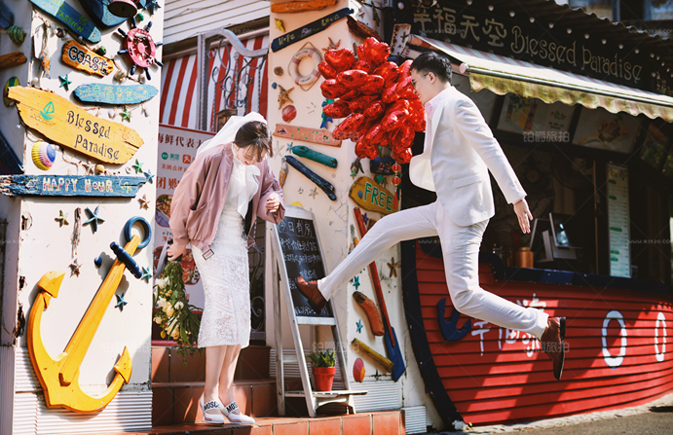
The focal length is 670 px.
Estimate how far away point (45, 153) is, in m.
4.406
